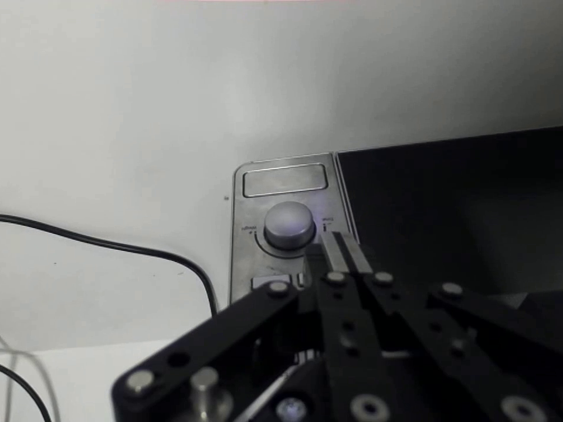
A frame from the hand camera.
What is the depth value of the door located at (474, 216)? Answer in a sentence.
Answer: From where the picture was taken, the door located at (474, 216) is about 25.4 centimetres away.
how far away is the point at (187, 394) from the camera in this shot
Answer in a sentence.
Answer: The point at (187, 394) appears at a camera distance of 8.5 centimetres.
Camera-to-knob located at (290, 224) range? Answer in a sentence.
Answer: The knob located at (290, 224) lies at roughly 24.6 centimetres from the camera.
